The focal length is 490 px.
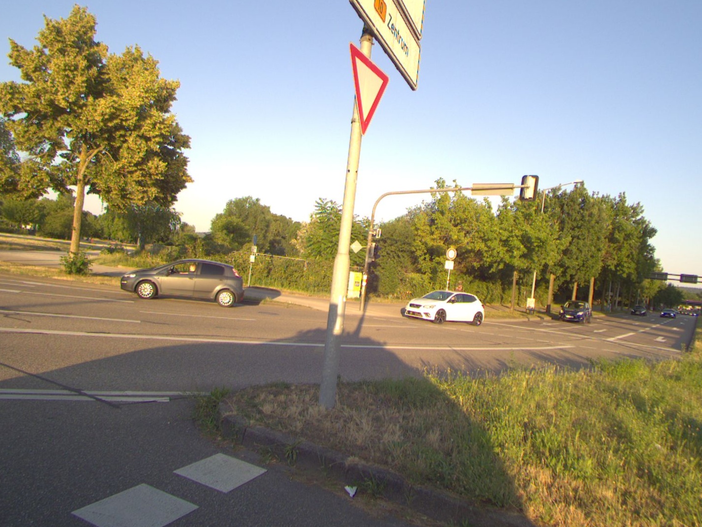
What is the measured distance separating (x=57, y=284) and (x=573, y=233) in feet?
119

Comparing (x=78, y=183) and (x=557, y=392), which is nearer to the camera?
(x=557, y=392)

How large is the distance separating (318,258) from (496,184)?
15961mm

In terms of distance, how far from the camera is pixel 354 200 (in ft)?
15.9

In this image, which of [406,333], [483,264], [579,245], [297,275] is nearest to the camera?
[406,333]

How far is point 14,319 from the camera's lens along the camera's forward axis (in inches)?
356

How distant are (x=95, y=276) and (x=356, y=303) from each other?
12612 mm

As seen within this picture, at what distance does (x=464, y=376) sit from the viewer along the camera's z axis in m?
8.39

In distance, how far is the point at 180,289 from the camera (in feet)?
52.9

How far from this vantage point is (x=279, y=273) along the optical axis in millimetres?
30583

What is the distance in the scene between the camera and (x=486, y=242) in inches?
1346

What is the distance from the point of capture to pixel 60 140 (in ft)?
71.4

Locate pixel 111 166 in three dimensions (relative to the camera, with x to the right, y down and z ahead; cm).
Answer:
(-983, -384, 2025)

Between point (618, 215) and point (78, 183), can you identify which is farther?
point (618, 215)

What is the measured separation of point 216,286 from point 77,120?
8582 millimetres

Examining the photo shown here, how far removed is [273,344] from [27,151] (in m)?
17.1

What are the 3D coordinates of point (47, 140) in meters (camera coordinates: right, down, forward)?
(-12.84, -4.99, 20.87)

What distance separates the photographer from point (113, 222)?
48.3 m

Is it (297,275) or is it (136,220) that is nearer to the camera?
(297,275)

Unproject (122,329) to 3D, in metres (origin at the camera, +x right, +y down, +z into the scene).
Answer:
(-4.35, 1.22, 9.32)

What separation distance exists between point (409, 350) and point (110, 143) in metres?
14.6

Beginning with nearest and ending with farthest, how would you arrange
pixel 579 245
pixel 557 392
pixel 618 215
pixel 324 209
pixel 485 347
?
pixel 557 392, pixel 485 347, pixel 324 209, pixel 579 245, pixel 618 215

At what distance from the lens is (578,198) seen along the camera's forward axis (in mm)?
39206
